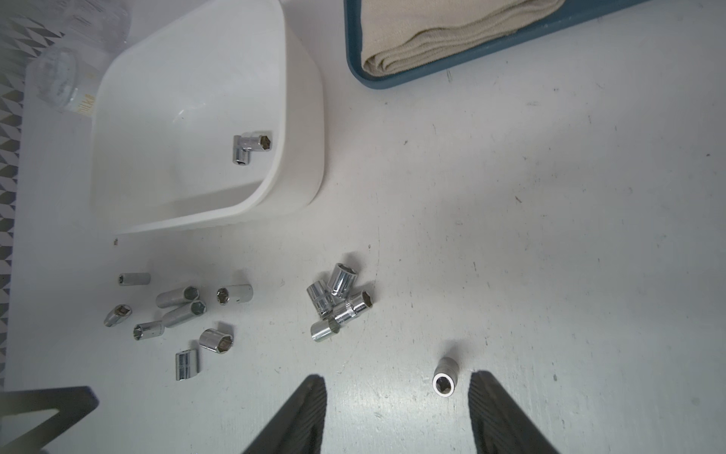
After a horizontal flip (left swapped with right), which half of the image would the short socket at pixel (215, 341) be in, right or left?
A. left
B. right

B

Should a rope on the short socket be pulled rightwards to centre it in the frame?
A. yes
B. no

A

